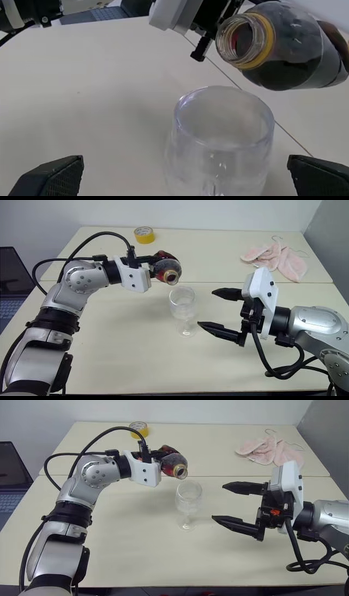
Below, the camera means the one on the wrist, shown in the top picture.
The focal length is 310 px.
Side to side, the width of the drink seen at 297,57 is about two inches.
